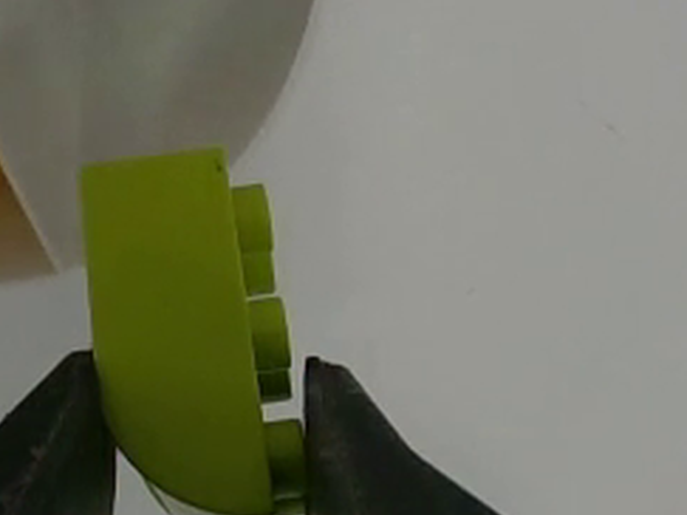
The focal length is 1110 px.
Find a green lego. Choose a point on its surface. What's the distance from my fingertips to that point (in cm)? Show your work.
Where the fingertips would meet: at (211, 385), depth: about 14.9 cm
Green lego: at (185, 309), depth: about 13.5 cm
Forward = object depth - fingertip depth = 13.5 - 14.9 = -1.4 cm
Right of the fingertips: about -0.3 cm
Down from the fingertips: about -1.1 cm
Straight-line distance = sqrt(forward^2 + right^2 + down^2) = sqrt((-1.4)^2 + (-0.3)^2 + (-1.1)^2) = 1.8 cm
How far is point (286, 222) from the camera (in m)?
0.298
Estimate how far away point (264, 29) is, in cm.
25.1
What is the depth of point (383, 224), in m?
0.294
